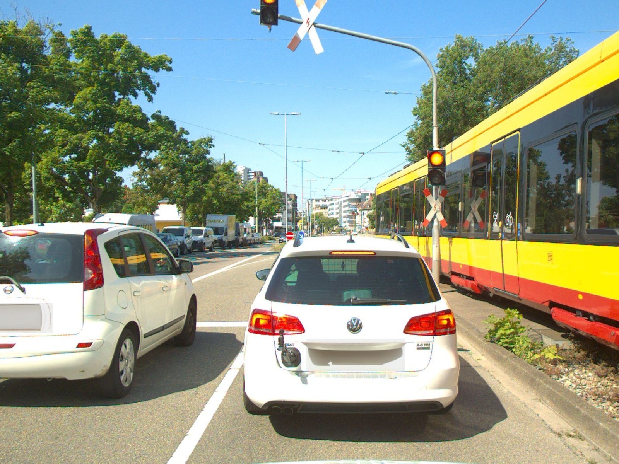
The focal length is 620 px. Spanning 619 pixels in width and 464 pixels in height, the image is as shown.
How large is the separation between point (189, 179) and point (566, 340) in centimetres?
4972

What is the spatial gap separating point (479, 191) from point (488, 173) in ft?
5.17

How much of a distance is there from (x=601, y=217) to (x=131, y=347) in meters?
5.16

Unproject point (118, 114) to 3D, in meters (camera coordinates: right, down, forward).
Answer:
(-10.00, -5.90, 33.30)

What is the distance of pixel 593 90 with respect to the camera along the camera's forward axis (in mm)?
6786

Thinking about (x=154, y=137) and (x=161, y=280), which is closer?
(x=161, y=280)

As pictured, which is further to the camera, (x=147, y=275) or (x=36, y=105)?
(x=36, y=105)

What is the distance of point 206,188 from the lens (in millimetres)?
55278

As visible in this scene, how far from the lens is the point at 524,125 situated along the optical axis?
898cm

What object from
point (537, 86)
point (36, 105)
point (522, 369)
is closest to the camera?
point (522, 369)

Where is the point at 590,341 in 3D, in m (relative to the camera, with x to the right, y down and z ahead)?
(3.42, 1.27, 7.46)

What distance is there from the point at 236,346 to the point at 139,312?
7.70 ft

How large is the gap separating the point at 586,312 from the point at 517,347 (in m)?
0.88

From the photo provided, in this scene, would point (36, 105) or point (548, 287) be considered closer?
point (548, 287)

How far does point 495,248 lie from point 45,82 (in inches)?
866

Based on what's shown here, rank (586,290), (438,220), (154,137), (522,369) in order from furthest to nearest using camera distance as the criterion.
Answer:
(154,137), (438,220), (586,290), (522,369)

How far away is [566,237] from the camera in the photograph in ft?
24.5

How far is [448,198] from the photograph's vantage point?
45.4 ft

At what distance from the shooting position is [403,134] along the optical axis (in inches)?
2336

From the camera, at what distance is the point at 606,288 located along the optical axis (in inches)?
253

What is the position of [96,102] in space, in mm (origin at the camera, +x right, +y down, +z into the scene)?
(-11176, -6500, 33313)

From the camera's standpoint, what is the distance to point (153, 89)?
115ft

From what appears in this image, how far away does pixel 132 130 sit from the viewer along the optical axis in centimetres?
3208
